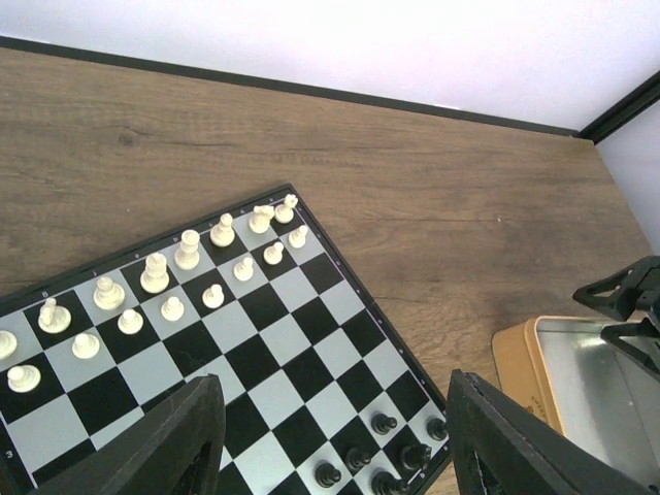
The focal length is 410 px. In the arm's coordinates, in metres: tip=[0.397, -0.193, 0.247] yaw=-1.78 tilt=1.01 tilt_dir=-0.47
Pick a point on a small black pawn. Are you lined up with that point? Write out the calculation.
Small black pawn: at (326, 474)
Where the gripper would land if it went straight down: (211, 454)
Error right in the image ≈ 0.077 m
Error up in the image ≈ -0.013 m
Image right, in the arm's axes = (cos(yaw), sin(yaw)) = (cos(-1.78), sin(-1.78)) = (-0.208, -0.978)
Image up, in the arm's axes = (-sin(yaw), cos(yaw)) = (0.978, -0.208)
Move = error right × image right + error up × image up = 0.077 × (-0.208, -0.978) + (-0.013) × (0.978, -0.208) = (-0.029, -0.073) m
Target = tip + move = (0.397, -0.193) + (-0.029, -0.073) = (0.368, -0.266) m
Length of the move = √((-0.029)² + (-0.073)²) = 0.079 m
Lined up (within 0.02 m)? 0.079 ≥ 0.02, so no
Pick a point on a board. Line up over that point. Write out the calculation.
Board: at (307, 358)
Where the gripper would land if it went straight down: (211, 454)
Error right in the image ≈ 0.064 m
Error up in the image ≈ 0.070 m
Image right, in the arm's axes = (cos(yaw), sin(yaw)) = (cos(-1.78), sin(-1.78)) = (-0.208, -0.978)
Image up, in the arm's axes = (-sin(yaw), cos(yaw)) = (0.978, -0.208)
Move = error right × image right + error up × image up = 0.064 × (-0.208, -0.978) + 0.070 × (0.978, -0.208) = (0.055, -0.077) m
Target = tip + move = (0.397, -0.193) + (0.055, -0.077) = (0.452, -0.270) m
Length of the move = √(0.055² + (-0.077)²) = 0.095 m
Lined up before the move (within 0.02 m)? 0.095 ≥ 0.02, so no
